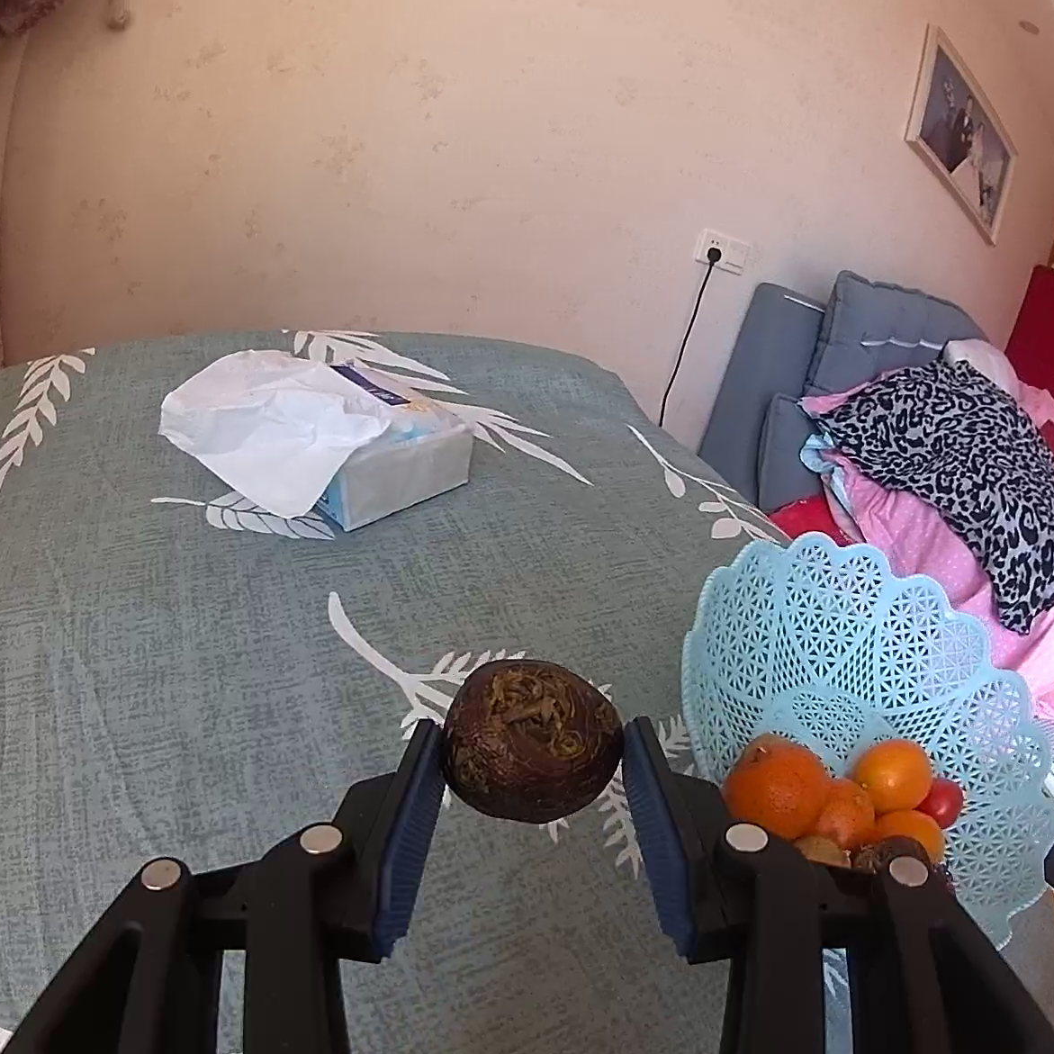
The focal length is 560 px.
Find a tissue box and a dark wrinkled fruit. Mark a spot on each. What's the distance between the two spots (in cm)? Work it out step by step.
Tissue box: at (416, 462), depth ≈ 28.3 cm
Dark wrinkled fruit: at (531, 738), depth ≈ 11.1 cm
Difference across the image ≈ 11.6 cm
Depth difference = 28.3 - 11.1 = 17.2 cm
Distance = sqrt(difference across the image^2 + depth difference^2) = sqrt(11.6^2 + 17.2^2) = 20.7 cm
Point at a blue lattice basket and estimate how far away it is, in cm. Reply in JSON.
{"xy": [832, 653], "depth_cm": 26.8}
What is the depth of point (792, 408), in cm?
128.1
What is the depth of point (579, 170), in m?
0.878
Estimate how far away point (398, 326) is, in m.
0.959
